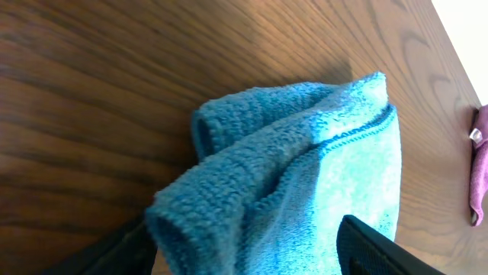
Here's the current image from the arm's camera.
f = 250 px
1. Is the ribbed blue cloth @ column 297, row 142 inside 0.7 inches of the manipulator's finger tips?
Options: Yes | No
No
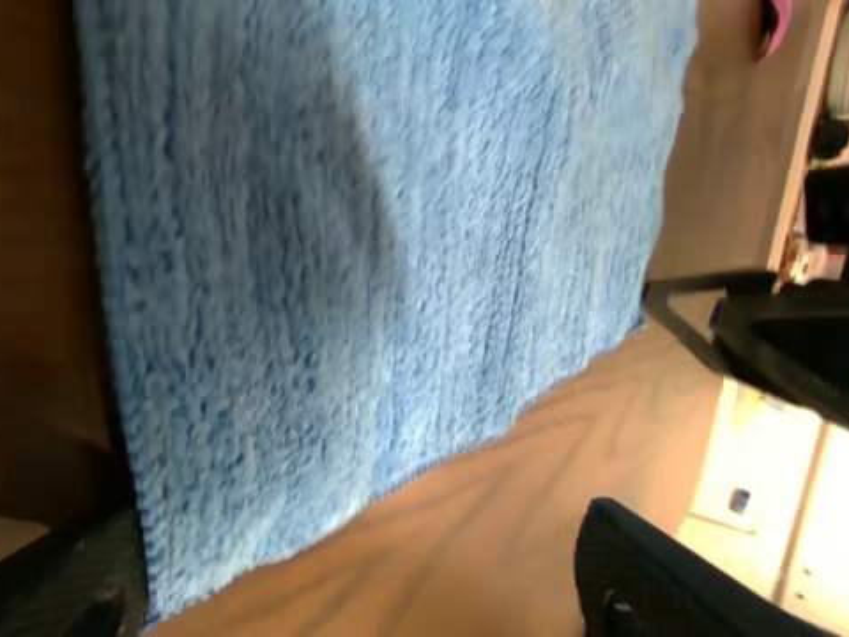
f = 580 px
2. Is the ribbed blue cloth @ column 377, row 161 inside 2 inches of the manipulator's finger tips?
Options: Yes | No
No
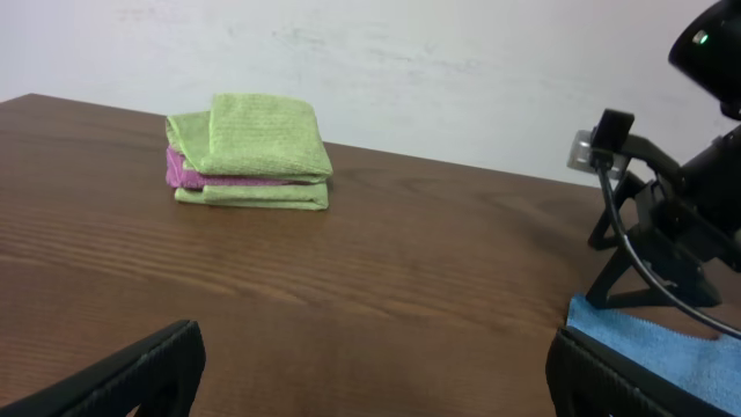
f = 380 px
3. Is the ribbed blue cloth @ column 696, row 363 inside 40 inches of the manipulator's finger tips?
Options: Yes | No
Yes
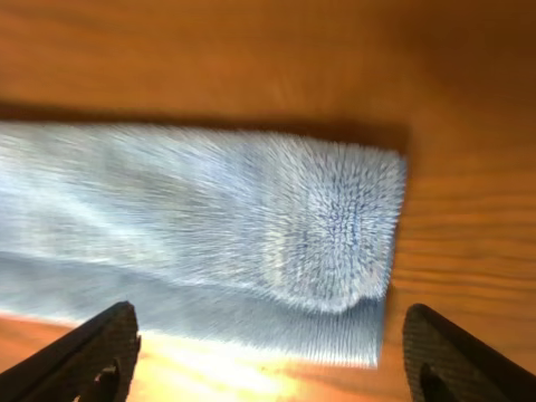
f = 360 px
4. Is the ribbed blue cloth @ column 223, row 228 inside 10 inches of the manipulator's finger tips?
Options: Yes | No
Yes
